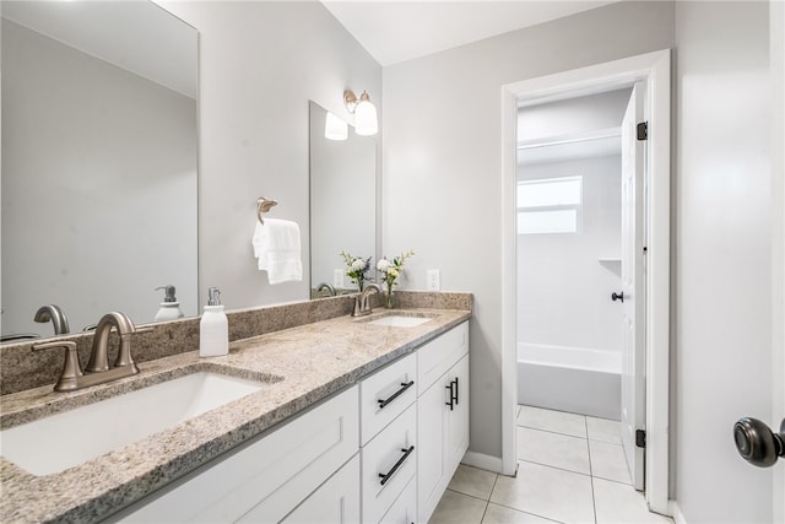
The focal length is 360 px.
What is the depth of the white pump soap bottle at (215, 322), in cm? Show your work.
Endpoints: (214, 287), (214, 356)
True size ≈ 20.5 cm
Apparent size = 356 - 287 = 69 px
Distance = focal length · true size / apparent size = 360 · 20.5 / 69 = 107.0 cm
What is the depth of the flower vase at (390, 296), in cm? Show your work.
Endpoints: (389, 282), (389, 308)
True size ≈ 15.8 cm
Apparent size = 308 - 282 = 26 px
Distance = focal length · true size / apparent size = 360 · 15.8 / 26 = 218.8 cm
